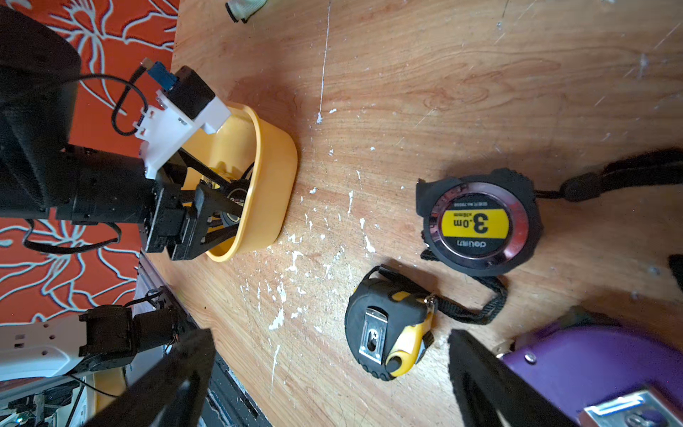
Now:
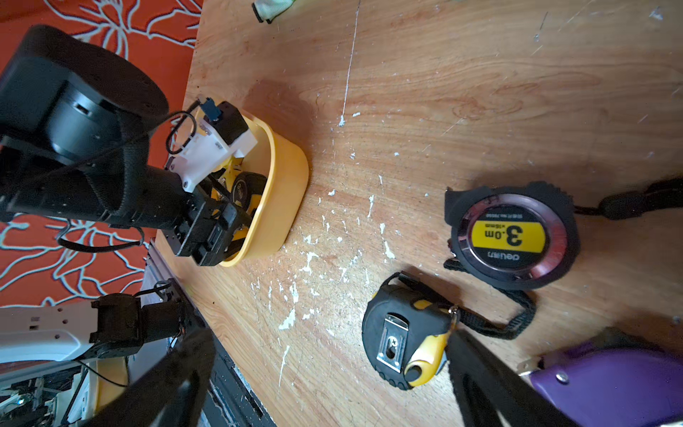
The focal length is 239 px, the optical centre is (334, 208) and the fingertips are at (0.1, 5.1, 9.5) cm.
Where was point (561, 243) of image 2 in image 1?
[523, 228]
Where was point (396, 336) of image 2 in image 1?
[376, 328]
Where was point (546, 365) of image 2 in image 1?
[517, 346]
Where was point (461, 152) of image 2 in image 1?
[433, 144]
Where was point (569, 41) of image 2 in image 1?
[529, 28]
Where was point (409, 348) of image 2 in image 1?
[389, 339]
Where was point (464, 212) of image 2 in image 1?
[434, 203]
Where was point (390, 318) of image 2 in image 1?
[370, 312]
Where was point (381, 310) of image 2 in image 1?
[362, 304]
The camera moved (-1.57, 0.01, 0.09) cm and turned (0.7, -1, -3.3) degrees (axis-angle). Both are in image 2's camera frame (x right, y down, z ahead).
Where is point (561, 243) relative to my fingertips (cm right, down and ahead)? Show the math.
Match in image 1: (523, 228)
Lens distortion: small
Without the rotation = (523, 228) rotated by (-0.7, 1, 3.3) degrees = (529, 242)
Disparity in x = 529 - 561 = -32 px
Pixels from centre = 529 - 334 = 195 px
Depth = (focal length * move right - pixels from centre * move ahead) / disparity = (239 * (-1.57) - 195 * 0.09) / (-32) = (-375.23 - 17.55) / (-32) = -392.78 / (-32) = 12.3 cm
Right of the camera = (x - centre x) * depth / focal length = (561 - 334) * 12.3 / 239 = 11.7 cm
Down from the camera = (y - centre y) * depth / focal length = (243 - 208) * 12.3 / 239 = 1.8 cm
Offset = (right, down, depth) - fingertips = (11.7, 1.8, 12.3) - (0.1, 5.1, 9.5) = (11.6, -3.3, 2.8) cm
Between the fingers? no
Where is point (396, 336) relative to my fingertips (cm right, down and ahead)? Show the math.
Match in image 1: (376, 328)
Lens distortion: small
Without the rotation = (376, 328) rotated by (-0.7, 1, 3.3) degrees = (373, 334)
Disparity in x = 373 - 396 = -23 px
Pixels from centre = 373 - 334 = 39 px
Depth = (focal length * move right - pixels from centre * move ahead) / disparity = (239 * (-1.57) - 39 * 0.09) / (-23) = (-375.23 - 3.51) / (-23) = -378.74 / (-23) = 16.5 cm
Right of the camera ≈ 4.3 cm
Down from the camera ≈ 8.2 cm
Offset = (right, down, depth) - fingertips = (4.3, 8.2, 16.5) - (0.1, 5.1, 9.5) = (4.2, 3.1, 7.0) cm
Between the fingers? no
